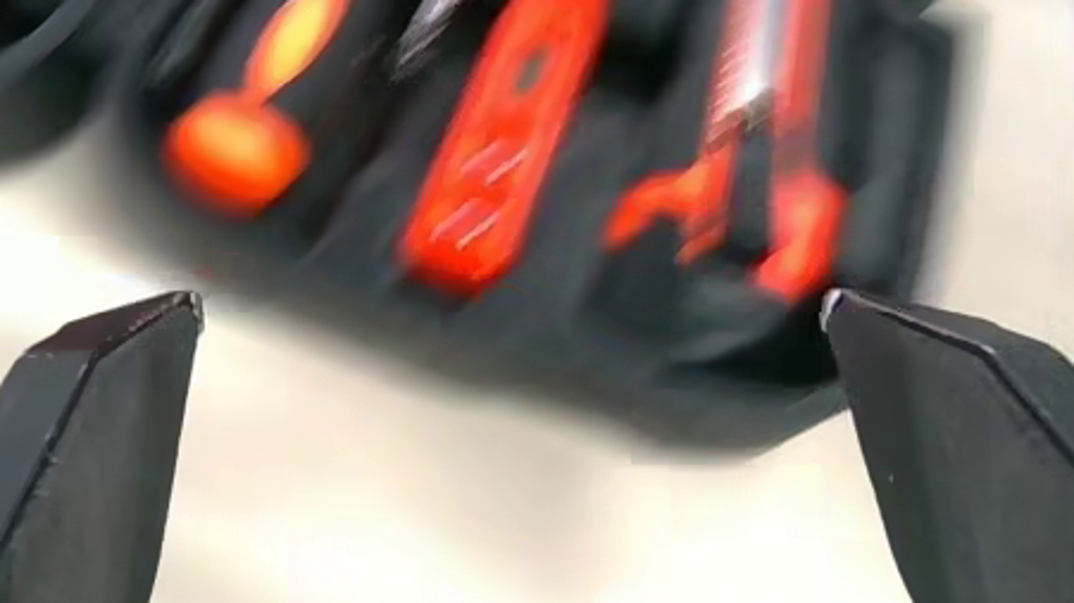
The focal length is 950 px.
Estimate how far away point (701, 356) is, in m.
0.156
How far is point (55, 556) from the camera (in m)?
0.066
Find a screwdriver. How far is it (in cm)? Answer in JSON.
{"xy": [465, 239], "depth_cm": 15.3}
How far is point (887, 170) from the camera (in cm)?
17.4
